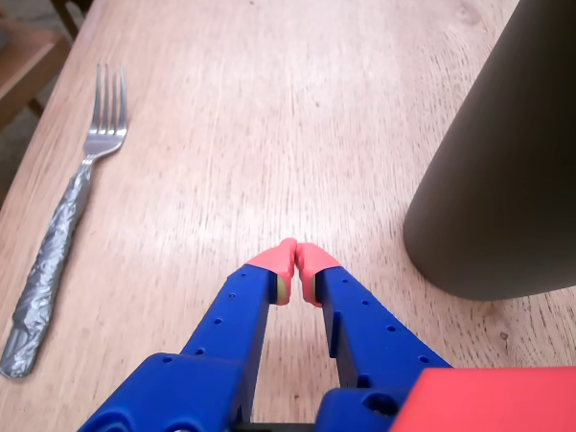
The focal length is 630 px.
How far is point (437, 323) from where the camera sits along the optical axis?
0.885 ft

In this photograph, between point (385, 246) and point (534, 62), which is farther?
point (385, 246)

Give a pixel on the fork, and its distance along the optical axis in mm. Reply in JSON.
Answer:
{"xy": [68, 217], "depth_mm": 295}

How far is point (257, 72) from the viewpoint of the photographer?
39.5 cm

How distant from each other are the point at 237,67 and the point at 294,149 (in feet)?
0.281

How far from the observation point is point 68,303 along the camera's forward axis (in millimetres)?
275

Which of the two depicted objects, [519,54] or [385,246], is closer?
[519,54]

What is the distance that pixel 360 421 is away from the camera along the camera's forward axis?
8.9cm

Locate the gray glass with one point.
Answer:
[510, 164]

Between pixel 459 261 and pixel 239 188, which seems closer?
pixel 459 261

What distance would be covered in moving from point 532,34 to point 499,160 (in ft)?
0.133

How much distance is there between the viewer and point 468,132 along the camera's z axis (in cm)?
18.9

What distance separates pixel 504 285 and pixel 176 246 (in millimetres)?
151

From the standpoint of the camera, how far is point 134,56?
1.331 feet

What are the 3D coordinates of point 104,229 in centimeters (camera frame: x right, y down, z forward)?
(-8.9, 0.7, 30.4)

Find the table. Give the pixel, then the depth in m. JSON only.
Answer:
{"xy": [269, 106], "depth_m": 0.371}

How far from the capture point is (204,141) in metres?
0.349

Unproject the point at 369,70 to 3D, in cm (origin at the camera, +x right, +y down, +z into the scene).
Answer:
(5.2, -9.4, 40.0)

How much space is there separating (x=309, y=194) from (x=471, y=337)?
11.0cm

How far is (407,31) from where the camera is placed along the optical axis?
0.435m
